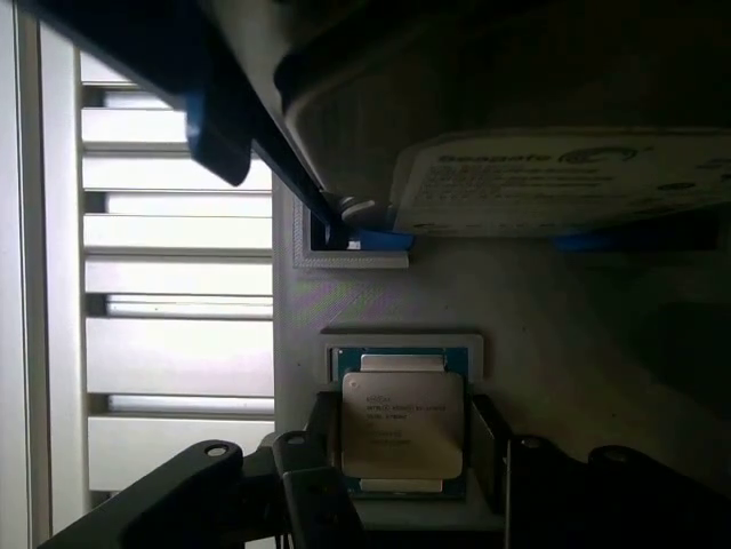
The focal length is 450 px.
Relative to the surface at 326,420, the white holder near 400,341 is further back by 3.3 cm.
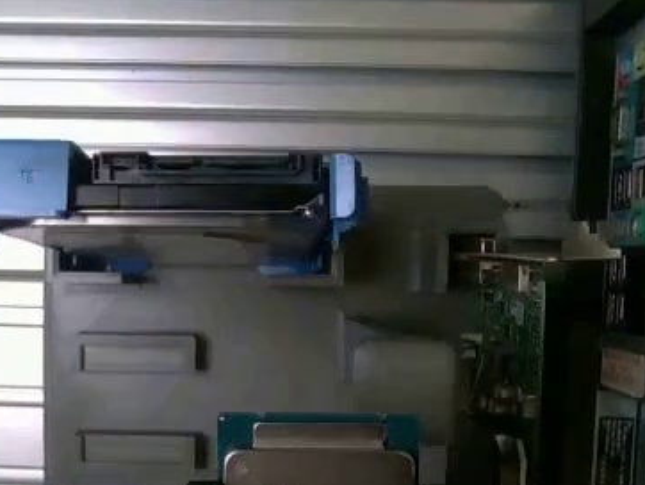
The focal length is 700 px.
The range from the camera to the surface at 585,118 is 32.8 cm.
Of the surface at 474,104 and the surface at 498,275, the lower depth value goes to the surface at 498,275.
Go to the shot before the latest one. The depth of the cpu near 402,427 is 14.1 cm.
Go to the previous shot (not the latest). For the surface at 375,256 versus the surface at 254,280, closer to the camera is the surface at 375,256.
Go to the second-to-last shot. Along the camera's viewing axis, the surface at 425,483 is 14.6 cm out.
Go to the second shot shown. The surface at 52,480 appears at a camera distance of 31.7 cm.
